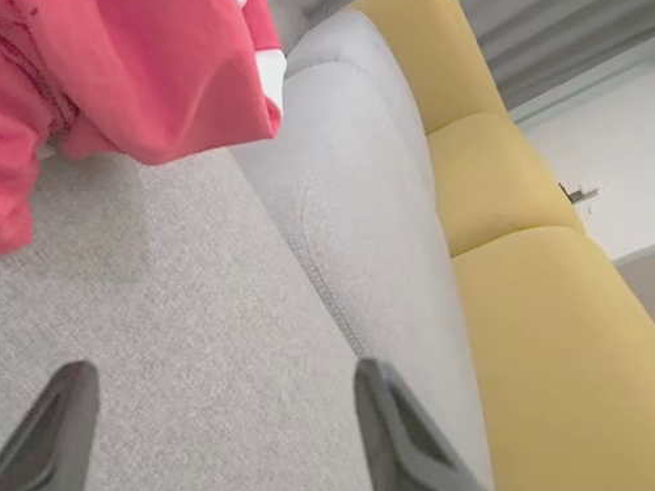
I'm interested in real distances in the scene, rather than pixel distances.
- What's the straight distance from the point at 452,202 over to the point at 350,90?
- approx. 2.8 ft
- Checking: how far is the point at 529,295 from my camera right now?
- approx. 4.8 ft
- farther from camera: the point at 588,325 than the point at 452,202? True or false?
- false
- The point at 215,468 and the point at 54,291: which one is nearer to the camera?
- the point at 54,291
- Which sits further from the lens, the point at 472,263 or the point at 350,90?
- the point at 472,263
